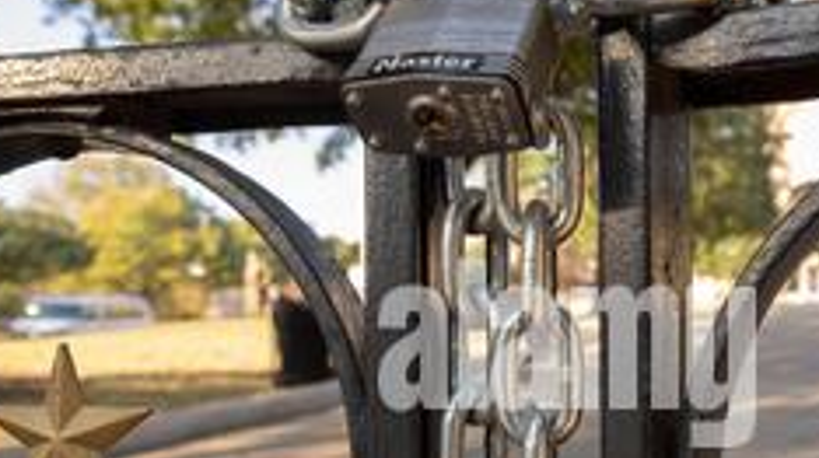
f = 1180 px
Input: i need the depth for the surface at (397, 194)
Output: The depth is 30.2 cm.
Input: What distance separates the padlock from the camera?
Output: Close to 26.2 cm.
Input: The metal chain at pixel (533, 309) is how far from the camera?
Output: About 28.4 cm.
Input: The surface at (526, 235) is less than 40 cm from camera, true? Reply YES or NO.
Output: YES.
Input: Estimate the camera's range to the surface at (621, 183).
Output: Around 29.5 cm.
